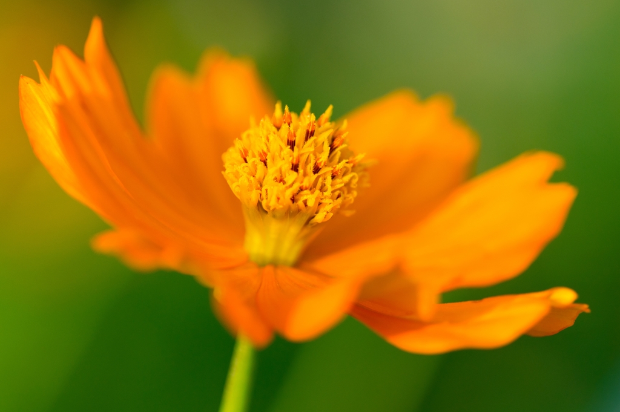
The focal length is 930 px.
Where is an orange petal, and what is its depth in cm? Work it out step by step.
Position in the image: (468, 234)
Endpoints: (315, 269), (572, 187)
Size in the image = √((572 - 315)² + (269 - 187)²) = 270 px
Actual size ≈ 2.3 cm
Distance = focal length × actual size / size in the image = 930 × 2.3 / 270 = 7.9 cm
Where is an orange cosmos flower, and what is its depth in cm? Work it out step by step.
Position in the image: (301, 204)
Endpoints: (23, 118), (583, 308)
Size in the image = √((583 - 23)² + (308 - 118)²) = 591 px
Actual size ≈ 5.0 cm
Distance = focal length × actual size / size in the image = 930 × 5.0 / 591 = 7.9 cm
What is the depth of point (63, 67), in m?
0.074
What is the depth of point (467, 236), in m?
0.081
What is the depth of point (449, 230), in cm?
8.2
